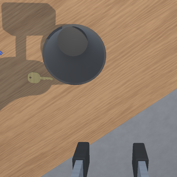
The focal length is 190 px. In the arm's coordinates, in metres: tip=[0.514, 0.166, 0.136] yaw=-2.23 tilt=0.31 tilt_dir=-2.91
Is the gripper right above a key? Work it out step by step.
Key: at (36, 77)
Spot straight below the gripper: (85, 65)
Error right in the image ≈ -0.089 m
Error up in the image ≈ -0.036 m
Image right, in the arm's axes = (cos(yaw), sin(yaw)) = (cos(-2.23), sin(-2.23)) = (-0.612, -0.790)
Image up, in the arm's axes = (-sin(yaw), cos(yaw)) = (0.790, -0.612)
Move = error right * image right + error up * image up = -0.089 * (-0.612, -0.790) + (-0.036) * (0.790, -0.612) = (0.026, 0.092) m
Goal = tip + move = (0.514, 0.166) + (0.026, 0.092) = (0.540, 0.258) m
Distance to move = sqrt(0.026^2 + 0.092^2) = 0.096 m
Lined up (within 0.02 m)? 0.096 >= 0.02, so no
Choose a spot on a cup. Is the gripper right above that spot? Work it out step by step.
Cup: at (74, 54)
Spot straight below the gripper: (85, 65)
Error right in the image ≈ -0.015 m
Error up in the image ≈ 0.006 m
Image right, in the arm's axes = (cos(yaw), sin(yaw)) = (cos(-2.23), sin(-2.23)) = (-0.612, -0.790)
Image up, in the arm's axes = (-sin(yaw), cos(yaw)) = (0.790, -0.612)
Move = error right * image right + error up * image up = -0.015 * (-0.612, -0.790) + 0.006 * (0.790, -0.612) = (0.014, 0.008) m
Goal = tip + move = (0.514, 0.166) + (0.014, 0.008) = (0.528, 0.174) m
Distance to move = sqrt(0.014^2 + 0.008^2) = 0.016 m
Lined up (within 0.02 m)? 0.016 < 0.02, so yes
